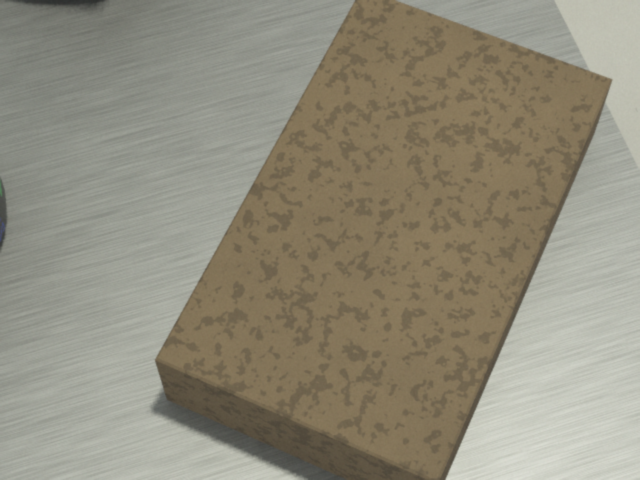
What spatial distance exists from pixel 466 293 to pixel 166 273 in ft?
0.364

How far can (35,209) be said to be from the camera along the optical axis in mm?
480

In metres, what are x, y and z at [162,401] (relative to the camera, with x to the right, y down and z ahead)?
(-0.053, 0.054, 0.446)

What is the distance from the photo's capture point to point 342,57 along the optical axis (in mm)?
466

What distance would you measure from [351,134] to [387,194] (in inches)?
1.03

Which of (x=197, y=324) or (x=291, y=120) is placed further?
(x=291, y=120)

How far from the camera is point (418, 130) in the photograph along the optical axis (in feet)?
1.482

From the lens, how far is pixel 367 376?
0.411 meters

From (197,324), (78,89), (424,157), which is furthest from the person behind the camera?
(78,89)

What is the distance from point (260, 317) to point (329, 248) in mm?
33

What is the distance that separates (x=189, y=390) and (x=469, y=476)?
9.6 cm

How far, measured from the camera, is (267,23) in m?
0.518

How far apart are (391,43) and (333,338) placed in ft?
0.378

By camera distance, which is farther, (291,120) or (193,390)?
(291,120)

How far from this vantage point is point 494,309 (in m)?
0.421

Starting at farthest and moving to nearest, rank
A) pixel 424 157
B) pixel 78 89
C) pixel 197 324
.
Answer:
1. pixel 78 89
2. pixel 424 157
3. pixel 197 324

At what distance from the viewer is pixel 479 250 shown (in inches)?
16.95

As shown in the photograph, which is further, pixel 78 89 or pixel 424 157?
pixel 78 89

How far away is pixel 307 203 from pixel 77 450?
4.40 inches

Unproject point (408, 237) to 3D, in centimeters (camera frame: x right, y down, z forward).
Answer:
(2.9, -0.1, 43.3)

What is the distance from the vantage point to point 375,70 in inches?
18.23

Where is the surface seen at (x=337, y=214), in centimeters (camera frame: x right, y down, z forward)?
(0.6, -0.8, 43.7)

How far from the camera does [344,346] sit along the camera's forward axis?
415mm
